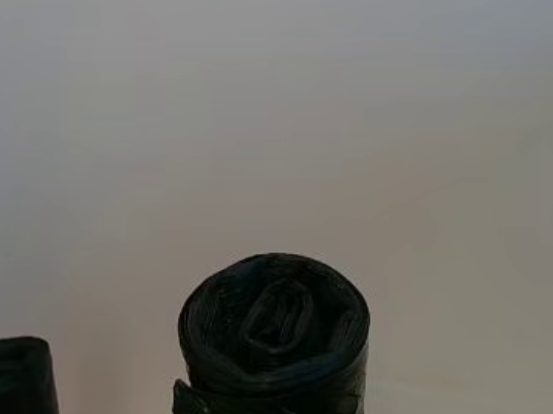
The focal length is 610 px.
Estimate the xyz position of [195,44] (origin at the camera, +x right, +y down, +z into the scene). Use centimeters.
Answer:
(-5.9, -11.8, 44.1)

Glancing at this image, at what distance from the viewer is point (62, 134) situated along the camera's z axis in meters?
0.478

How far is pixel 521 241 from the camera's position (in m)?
0.451

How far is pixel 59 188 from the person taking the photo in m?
0.493

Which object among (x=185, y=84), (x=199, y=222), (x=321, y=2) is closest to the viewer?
(x=321, y=2)

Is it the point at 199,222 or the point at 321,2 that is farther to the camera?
the point at 199,222

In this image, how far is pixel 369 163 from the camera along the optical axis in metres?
0.449

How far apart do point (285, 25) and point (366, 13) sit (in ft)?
0.184

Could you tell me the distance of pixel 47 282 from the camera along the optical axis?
0.523m

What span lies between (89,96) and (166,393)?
26.6cm

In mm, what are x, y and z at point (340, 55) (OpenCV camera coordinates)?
(44, -107, 428)

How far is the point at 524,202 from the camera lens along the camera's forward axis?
44.1 cm

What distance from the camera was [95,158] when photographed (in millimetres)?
480

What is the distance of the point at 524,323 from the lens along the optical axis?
1.544 ft

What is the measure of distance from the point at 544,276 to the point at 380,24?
222mm

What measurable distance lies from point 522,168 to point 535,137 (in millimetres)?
23

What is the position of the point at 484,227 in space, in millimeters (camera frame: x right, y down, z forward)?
(152, 15, 452)

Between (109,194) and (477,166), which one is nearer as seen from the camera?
(477,166)

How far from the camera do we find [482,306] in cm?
47.1

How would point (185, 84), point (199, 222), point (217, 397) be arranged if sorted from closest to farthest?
point (217, 397) → point (185, 84) → point (199, 222)

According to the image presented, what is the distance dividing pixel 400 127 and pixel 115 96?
0.215 metres

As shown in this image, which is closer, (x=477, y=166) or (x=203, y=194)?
(x=477, y=166)

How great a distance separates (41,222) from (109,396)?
6.78 inches
